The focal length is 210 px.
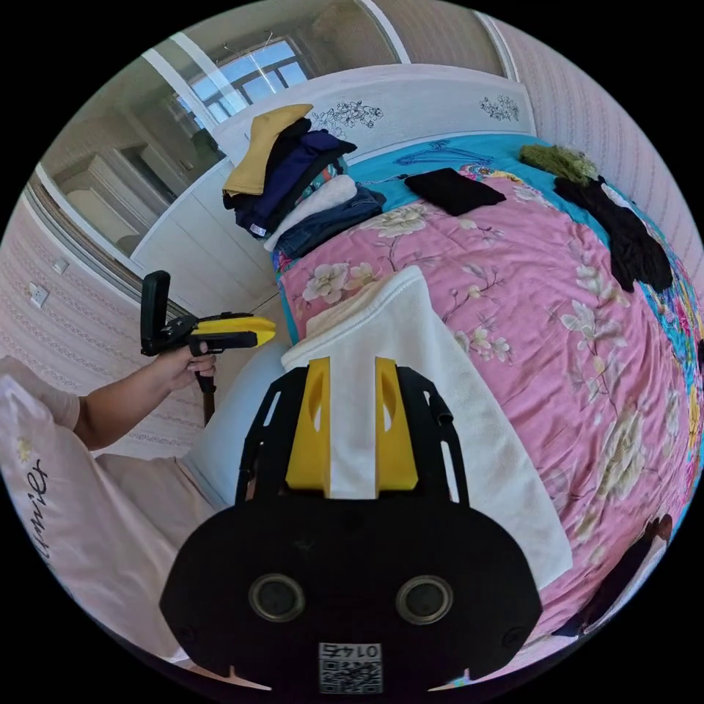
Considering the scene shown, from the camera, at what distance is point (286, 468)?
2.43 inches

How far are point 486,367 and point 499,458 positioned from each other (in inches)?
5.84

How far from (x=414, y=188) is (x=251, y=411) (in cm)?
83.5

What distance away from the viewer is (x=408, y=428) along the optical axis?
0.075 metres

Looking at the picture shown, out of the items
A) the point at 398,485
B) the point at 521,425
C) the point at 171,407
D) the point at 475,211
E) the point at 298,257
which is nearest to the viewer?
the point at 398,485

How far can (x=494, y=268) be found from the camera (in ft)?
1.173

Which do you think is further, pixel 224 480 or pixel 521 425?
pixel 224 480

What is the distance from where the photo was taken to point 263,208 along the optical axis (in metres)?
0.444

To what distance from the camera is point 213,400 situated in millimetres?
1425

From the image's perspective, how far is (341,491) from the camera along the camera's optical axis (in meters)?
0.284

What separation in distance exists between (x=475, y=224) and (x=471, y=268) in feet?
0.597

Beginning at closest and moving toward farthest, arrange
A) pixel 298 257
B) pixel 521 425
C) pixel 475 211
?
pixel 521 425 < pixel 475 211 < pixel 298 257

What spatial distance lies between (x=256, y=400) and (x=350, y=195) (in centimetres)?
62.3

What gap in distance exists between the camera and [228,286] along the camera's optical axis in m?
1.324

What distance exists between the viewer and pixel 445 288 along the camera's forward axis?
14.71 inches

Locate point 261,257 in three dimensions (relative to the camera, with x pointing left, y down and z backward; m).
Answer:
(0.616, -0.704, -1.261)

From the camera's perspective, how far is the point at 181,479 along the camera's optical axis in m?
0.286

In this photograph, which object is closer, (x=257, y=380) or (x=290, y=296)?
(x=257, y=380)

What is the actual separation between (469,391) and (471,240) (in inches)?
15.03

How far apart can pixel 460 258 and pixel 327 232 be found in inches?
15.80

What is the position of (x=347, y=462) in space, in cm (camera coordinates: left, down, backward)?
(0.3, 16.0, -29.4)

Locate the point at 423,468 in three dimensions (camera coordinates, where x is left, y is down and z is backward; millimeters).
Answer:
(-25, 37, -61)

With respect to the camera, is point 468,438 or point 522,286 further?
point 522,286
